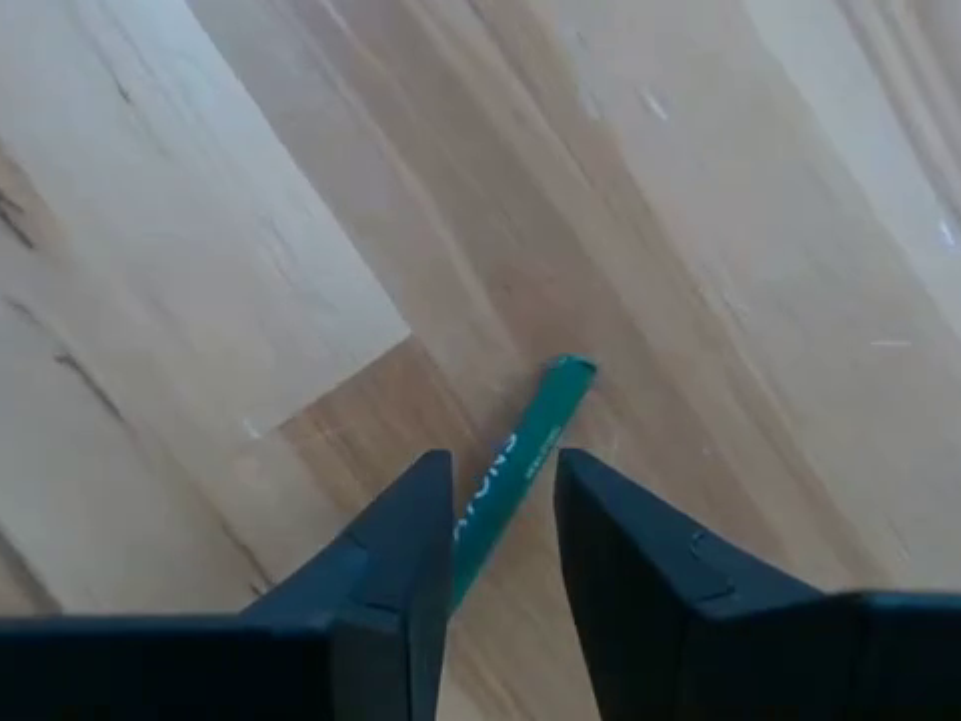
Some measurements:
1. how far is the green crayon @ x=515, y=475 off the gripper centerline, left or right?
Right: 0.4 cm
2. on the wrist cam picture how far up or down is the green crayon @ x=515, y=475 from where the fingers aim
Down: 0.9 cm
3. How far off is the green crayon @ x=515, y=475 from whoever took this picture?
12.6 cm
